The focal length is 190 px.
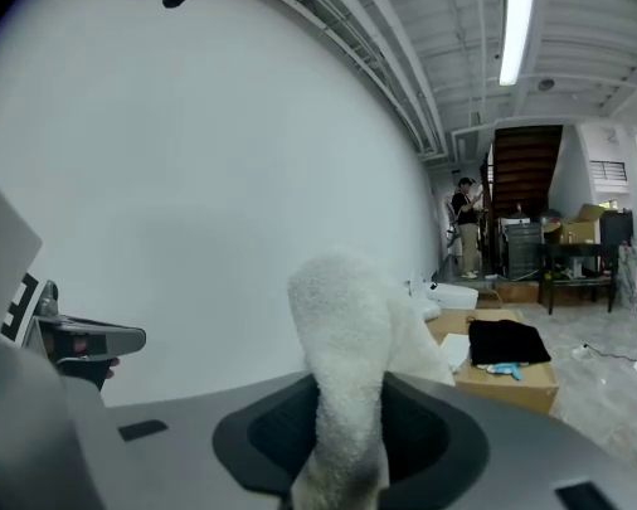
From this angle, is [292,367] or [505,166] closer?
[292,367]

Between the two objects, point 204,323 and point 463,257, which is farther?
point 463,257

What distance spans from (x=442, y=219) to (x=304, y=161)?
14.099ft

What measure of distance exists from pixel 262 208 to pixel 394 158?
1696mm

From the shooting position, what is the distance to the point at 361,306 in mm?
95

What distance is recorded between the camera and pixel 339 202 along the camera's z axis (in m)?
0.97

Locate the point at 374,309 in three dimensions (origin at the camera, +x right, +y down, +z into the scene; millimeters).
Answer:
(29, 28, 94)

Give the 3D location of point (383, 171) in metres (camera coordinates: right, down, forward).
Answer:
(0.515, -0.702, 1.471)

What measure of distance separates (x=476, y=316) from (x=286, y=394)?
37.46 inches

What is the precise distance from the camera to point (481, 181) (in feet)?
10.81

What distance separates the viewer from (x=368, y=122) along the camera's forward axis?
136.8cm

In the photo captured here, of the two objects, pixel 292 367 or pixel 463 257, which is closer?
pixel 292 367

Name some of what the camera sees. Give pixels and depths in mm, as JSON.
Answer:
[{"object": "cloth", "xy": [341, 360], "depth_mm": 88}]

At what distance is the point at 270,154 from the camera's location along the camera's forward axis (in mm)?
677

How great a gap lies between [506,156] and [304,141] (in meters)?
3.86

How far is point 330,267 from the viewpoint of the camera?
10.5cm

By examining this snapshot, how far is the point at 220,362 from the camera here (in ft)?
1.55

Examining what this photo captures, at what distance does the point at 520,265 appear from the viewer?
1.84 meters
